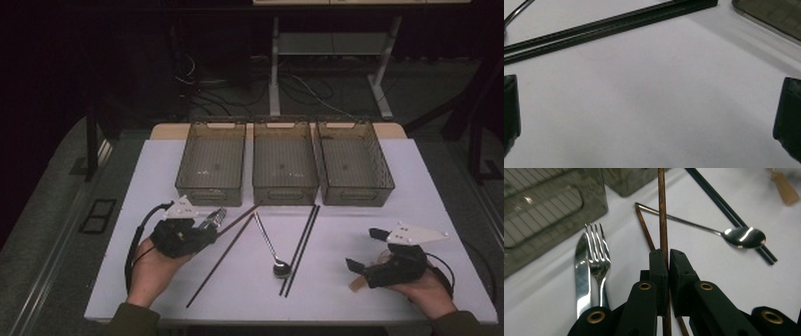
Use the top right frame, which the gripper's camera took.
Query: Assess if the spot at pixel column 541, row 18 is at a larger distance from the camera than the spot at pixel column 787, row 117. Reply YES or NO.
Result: YES
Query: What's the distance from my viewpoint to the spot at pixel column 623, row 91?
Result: Estimated at 6.7 inches.
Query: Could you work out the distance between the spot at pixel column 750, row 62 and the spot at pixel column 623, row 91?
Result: Straight line: 3.4 inches.
